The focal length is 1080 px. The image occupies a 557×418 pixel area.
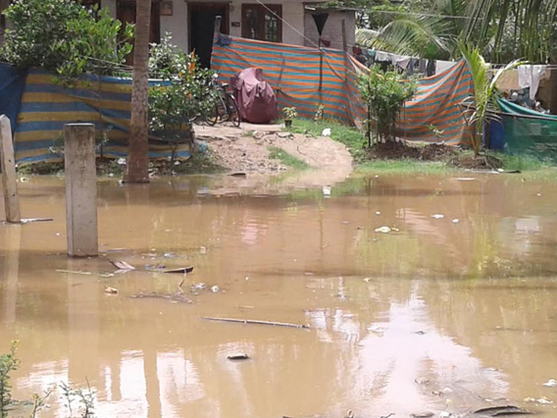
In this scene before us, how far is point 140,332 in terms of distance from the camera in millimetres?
7571

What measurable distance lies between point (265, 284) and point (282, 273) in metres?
0.55

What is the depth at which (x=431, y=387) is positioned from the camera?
649 cm

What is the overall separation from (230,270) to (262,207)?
4697 mm

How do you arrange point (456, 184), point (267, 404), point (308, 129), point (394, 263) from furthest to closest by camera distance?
point (308, 129), point (456, 184), point (394, 263), point (267, 404)

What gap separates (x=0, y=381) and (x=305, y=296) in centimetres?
417

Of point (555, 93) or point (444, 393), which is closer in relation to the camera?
point (444, 393)

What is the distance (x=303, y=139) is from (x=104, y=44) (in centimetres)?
479

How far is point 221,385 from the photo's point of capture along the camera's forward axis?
252 inches

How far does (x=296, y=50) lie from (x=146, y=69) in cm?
721

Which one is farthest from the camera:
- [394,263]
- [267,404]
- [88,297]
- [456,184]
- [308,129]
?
[308,129]

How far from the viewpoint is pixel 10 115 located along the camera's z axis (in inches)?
713

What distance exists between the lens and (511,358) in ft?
23.4

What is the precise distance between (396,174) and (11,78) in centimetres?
682

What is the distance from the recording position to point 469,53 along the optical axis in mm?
19409

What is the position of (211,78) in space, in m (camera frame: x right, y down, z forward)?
(-1.20, -2.33, 19.24)

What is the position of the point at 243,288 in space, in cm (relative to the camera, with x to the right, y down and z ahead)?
(-30, 68, 919)

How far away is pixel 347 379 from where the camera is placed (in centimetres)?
660

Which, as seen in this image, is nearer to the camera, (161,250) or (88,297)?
(88,297)

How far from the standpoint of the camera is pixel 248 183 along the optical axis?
17452 mm

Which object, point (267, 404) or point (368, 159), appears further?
point (368, 159)

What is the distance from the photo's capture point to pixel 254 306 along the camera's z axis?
850 cm

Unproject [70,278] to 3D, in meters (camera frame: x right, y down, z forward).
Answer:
(-1.82, 0.60, 9.41)
